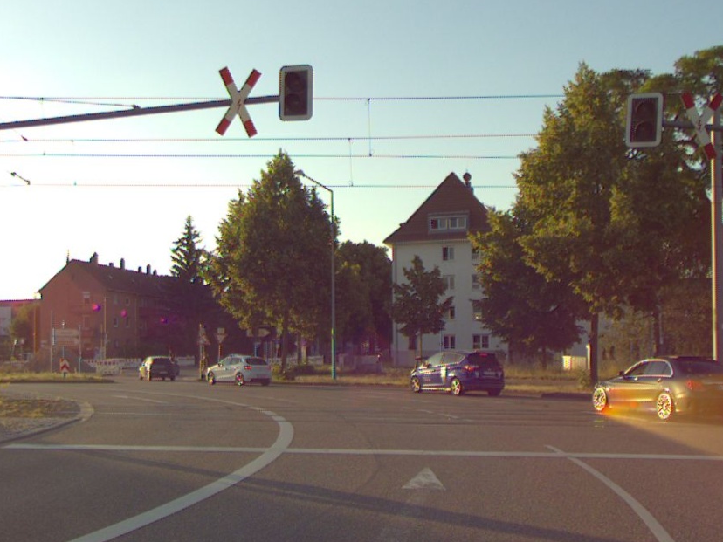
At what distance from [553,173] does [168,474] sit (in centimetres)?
2599

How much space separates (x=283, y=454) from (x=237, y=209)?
37401mm

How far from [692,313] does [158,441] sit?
43.2m

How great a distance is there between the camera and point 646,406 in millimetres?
21884

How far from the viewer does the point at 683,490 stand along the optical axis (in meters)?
9.21

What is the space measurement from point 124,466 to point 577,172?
25076 mm

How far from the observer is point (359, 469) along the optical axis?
9799 mm

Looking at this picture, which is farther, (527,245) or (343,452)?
(527,245)

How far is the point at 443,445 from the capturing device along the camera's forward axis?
487 inches

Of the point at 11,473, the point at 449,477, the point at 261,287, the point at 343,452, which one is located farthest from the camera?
the point at 261,287

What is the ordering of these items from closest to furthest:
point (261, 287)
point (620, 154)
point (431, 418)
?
point (431, 418) → point (620, 154) → point (261, 287)

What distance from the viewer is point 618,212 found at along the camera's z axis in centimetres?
3066

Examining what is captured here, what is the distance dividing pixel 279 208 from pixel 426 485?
38.2 metres

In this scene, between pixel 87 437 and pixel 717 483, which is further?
pixel 87 437

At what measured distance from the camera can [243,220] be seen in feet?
149

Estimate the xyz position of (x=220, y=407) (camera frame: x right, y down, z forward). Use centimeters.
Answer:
(-310, 286, 1843)

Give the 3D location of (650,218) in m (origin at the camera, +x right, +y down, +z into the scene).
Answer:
(9.97, -1.70, 32.12)

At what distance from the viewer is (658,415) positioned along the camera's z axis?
19.2 m

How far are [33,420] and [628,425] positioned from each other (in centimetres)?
1071

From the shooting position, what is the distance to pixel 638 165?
32417 millimetres

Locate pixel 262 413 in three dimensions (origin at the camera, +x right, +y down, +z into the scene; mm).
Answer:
(-2025, 2762, 17163)

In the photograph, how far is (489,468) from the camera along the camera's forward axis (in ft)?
33.8

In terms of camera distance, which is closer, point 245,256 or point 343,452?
point 343,452
